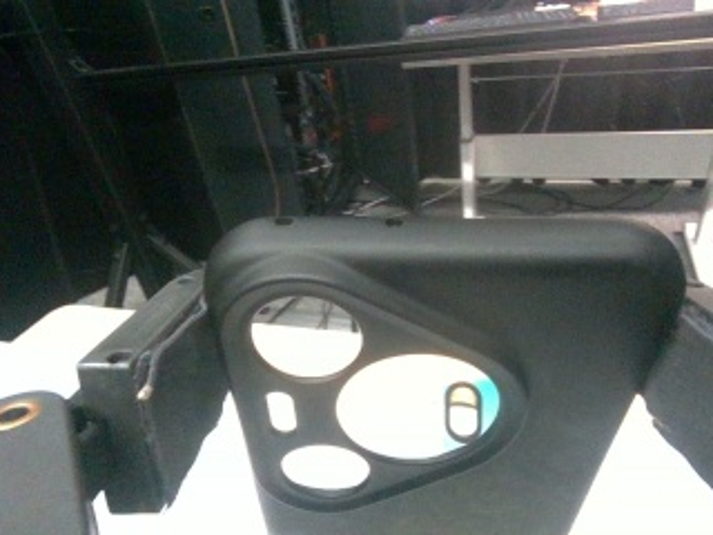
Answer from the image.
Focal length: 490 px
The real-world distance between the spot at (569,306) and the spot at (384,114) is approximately 1771mm.
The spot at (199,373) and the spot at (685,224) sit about 1932mm from each other.
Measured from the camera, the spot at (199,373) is 83mm away.
